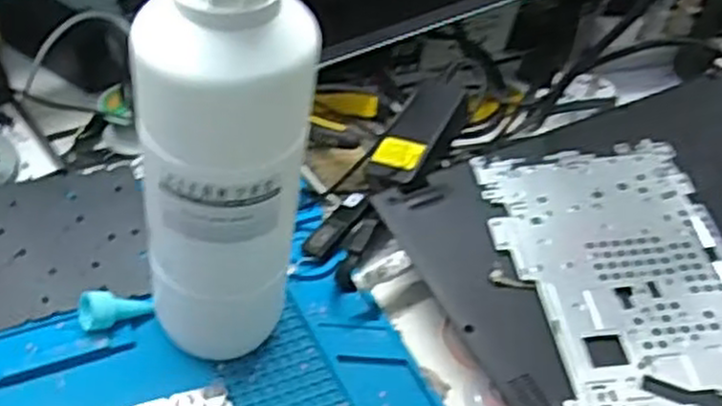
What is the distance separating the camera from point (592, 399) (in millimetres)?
420

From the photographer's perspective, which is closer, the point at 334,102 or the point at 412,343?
the point at 412,343

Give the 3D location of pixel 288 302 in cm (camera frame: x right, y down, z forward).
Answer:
(-4.7, 6.3, 47.1)

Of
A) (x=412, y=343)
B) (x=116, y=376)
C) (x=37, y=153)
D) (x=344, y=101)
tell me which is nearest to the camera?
(x=116, y=376)

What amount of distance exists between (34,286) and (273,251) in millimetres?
165

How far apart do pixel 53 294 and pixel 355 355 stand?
18.8 centimetres

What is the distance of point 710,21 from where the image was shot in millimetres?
732

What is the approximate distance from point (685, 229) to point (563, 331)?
11.7 cm

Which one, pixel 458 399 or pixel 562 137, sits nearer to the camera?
pixel 458 399

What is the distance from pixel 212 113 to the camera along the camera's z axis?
0.307m

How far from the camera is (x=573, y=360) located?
43.4 centimetres

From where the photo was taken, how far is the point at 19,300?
1.388 ft

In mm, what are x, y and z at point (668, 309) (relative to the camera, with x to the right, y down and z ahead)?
(175, 64, 464)

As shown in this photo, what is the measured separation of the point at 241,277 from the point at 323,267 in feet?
0.412

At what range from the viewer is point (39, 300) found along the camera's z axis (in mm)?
426

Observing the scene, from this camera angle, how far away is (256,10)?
298mm

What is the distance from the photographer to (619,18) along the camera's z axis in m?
0.710

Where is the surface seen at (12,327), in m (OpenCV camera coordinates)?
(-0.206, 0.073, 0.413)

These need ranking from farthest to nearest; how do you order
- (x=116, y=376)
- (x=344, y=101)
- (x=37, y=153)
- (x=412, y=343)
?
(x=344, y=101)
(x=37, y=153)
(x=412, y=343)
(x=116, y=376)

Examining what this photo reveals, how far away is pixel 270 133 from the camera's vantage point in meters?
0.325

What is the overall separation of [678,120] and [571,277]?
176 millimetres
